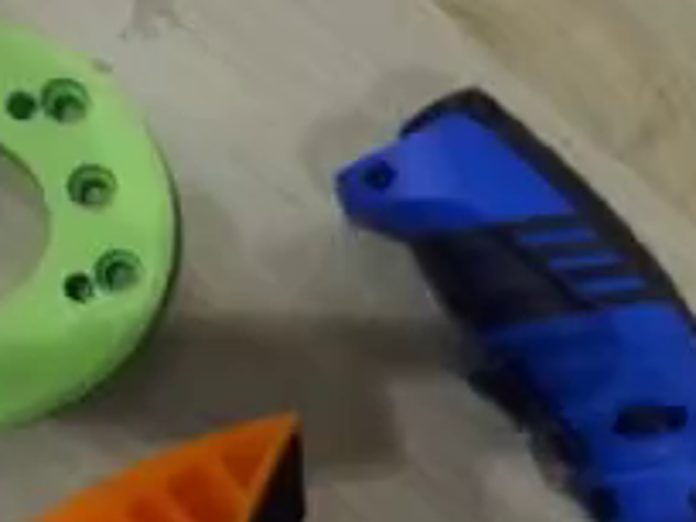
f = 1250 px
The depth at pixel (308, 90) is 28 centimetres.
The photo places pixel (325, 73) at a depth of 28 centimetres.
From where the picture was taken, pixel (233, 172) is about 28 centimetres away.
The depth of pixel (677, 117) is 29 centimetres.
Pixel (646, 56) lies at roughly 29 centimetres from the camera.
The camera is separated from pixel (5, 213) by 26 centimetres.
